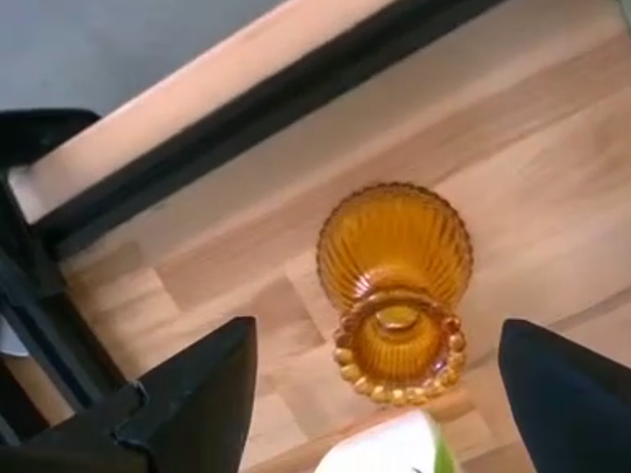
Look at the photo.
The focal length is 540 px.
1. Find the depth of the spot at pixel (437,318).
159 millimetres
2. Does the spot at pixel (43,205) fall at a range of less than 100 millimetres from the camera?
no
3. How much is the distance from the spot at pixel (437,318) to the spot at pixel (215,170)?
127 millimetres
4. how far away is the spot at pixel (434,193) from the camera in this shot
229 millimetres
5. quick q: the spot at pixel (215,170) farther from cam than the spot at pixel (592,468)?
yes
